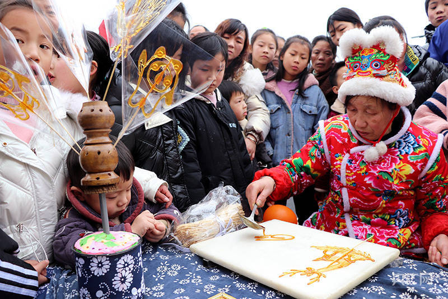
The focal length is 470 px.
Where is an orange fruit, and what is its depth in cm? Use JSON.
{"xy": [280, 214], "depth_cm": 133.0}
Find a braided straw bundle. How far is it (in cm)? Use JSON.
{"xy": [209, 225], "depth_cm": 117.9}
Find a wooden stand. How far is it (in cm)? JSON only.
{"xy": [98, 153], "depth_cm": 84.5}
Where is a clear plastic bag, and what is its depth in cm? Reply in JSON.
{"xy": [210, 216], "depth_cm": 121.6}
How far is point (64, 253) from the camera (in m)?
1.04
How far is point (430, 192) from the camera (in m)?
1.25
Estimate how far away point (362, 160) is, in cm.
130.7
